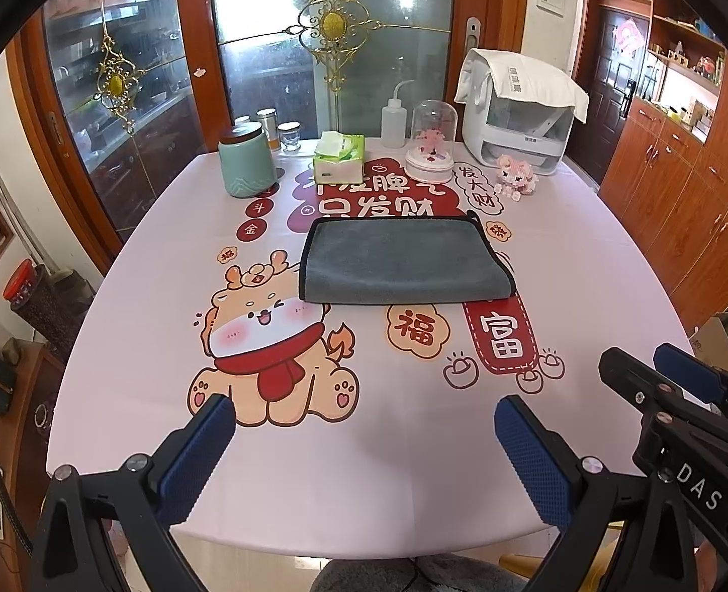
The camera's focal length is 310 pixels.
Give the depth of the surface at (406, 361) relative to the camera.
Roughly 0.357 m

Can you see whether the surface at (224, 440) or the surface at (165, 131) is farther from the camera?
The surface at (165, 131)

distance from camera to the surface at (149, 254)?
Roughly 0.486 m

Guess how far the surface at (155, 145) is from the lens.
Roughly 1.427 m

